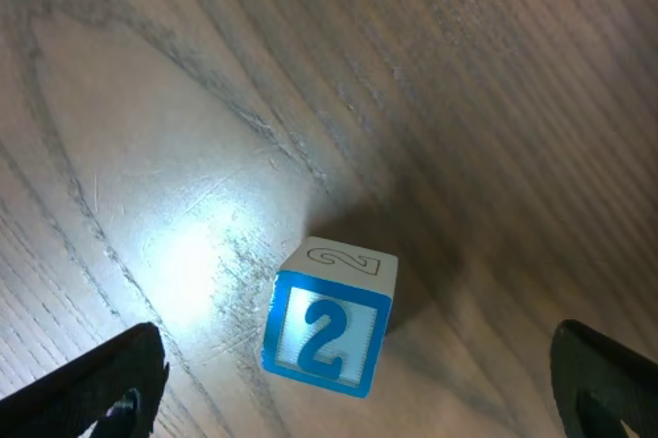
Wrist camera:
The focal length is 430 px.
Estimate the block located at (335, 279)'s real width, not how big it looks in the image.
~3 cm
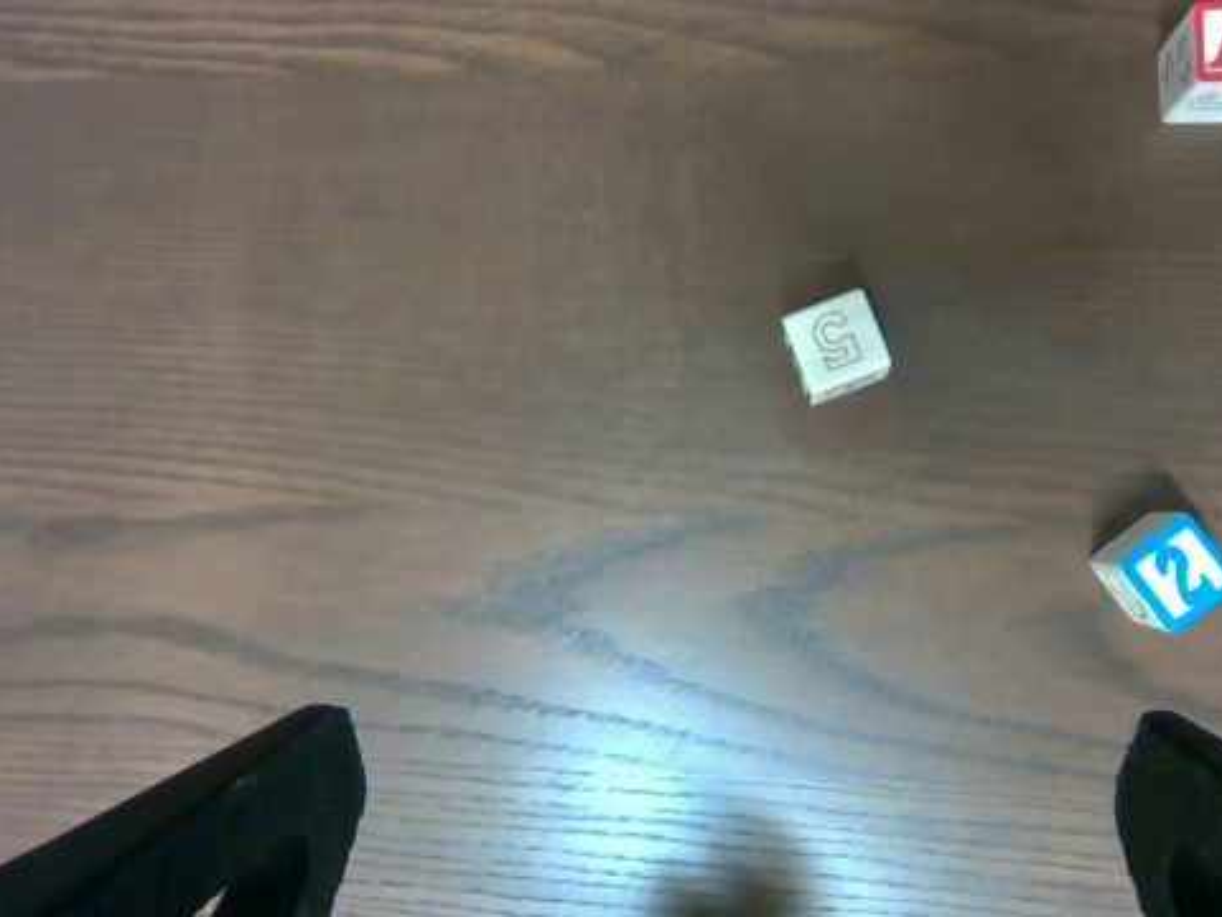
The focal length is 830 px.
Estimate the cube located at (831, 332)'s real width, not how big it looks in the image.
~3 cm
